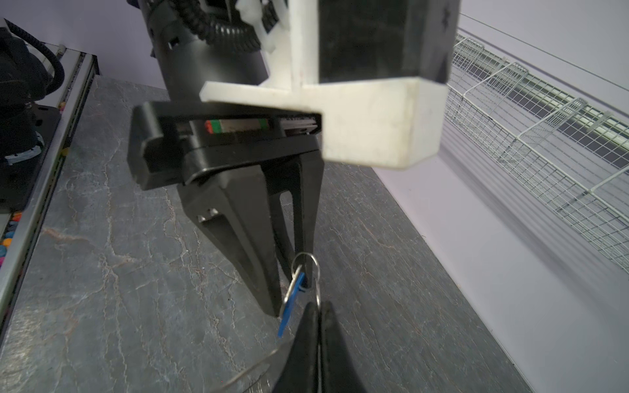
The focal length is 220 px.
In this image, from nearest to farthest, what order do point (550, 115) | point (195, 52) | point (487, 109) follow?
point (195, 52) < point (550, 115) < point (487, 109)

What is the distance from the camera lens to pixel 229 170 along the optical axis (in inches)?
3.85

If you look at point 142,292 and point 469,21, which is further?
point 469,21

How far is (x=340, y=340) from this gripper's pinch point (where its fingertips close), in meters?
0.024

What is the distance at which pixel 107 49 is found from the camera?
51.0 centimetres

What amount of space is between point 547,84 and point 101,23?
3.037 feet

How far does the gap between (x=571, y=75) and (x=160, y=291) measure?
73.6cm

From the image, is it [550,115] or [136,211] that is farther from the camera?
[550,115]

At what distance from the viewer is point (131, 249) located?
0.288m

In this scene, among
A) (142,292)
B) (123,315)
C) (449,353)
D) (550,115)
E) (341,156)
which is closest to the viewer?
(341,156)

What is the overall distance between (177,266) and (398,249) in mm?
449

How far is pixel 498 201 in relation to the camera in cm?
50.7

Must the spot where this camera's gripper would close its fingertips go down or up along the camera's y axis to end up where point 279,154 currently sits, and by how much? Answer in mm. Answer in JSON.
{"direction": "up", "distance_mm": 67}

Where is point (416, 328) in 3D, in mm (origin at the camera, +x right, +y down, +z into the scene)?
(180, 238, 401)

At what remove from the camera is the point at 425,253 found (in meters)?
0.563

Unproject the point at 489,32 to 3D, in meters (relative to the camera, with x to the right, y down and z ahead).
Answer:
(0.386, -0.329, 0.495)

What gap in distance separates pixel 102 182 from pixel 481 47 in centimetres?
77.2

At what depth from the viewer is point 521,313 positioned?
1.534 feet

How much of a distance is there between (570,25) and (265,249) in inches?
25.51

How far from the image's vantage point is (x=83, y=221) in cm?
28.5

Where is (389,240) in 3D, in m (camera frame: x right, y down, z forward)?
(0.175, 0.117, 0.534)

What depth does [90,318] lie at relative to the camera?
23.1 cm

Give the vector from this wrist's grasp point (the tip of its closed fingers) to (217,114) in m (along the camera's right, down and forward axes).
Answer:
(-0.043, -0.082, 0.003)

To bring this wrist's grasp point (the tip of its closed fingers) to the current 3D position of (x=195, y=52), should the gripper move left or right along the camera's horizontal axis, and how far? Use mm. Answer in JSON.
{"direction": "left", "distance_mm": 61}

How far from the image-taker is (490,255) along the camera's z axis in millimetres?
513

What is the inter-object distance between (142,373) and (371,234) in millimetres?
430
